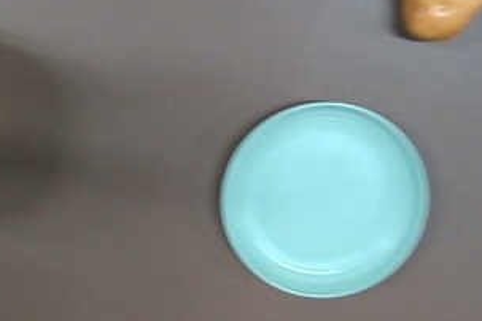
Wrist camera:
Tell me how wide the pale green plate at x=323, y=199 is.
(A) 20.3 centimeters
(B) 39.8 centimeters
(A) 20.3 centimeters
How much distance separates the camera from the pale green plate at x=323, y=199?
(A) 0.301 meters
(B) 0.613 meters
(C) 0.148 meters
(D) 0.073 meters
(B) 0.613 meters
